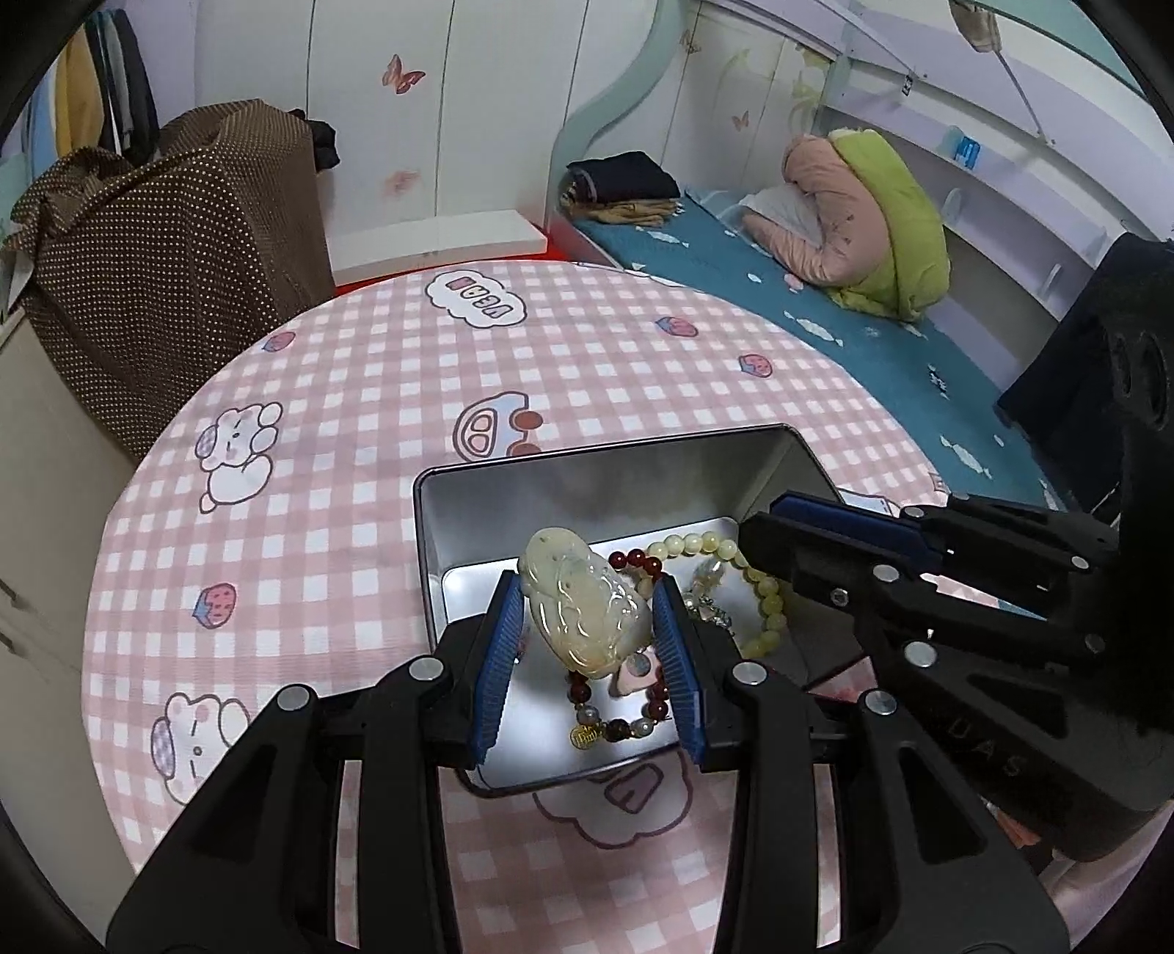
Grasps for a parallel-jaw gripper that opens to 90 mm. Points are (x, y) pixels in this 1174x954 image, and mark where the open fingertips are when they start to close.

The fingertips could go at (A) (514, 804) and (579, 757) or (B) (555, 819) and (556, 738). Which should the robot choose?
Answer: B

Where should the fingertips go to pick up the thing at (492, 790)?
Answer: [[570, 733], [589, 812]]

